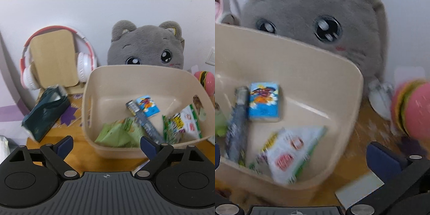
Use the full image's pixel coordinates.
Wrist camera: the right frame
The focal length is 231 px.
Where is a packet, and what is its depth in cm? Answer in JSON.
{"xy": [291, 150], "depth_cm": 26.1}
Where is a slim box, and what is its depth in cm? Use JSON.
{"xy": [236, 126], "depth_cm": 33.1}
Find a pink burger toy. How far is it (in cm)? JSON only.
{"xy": [424, 108], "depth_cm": 28.4}
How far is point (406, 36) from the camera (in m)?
0.374
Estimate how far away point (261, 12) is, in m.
0.365
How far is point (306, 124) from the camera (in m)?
0.372
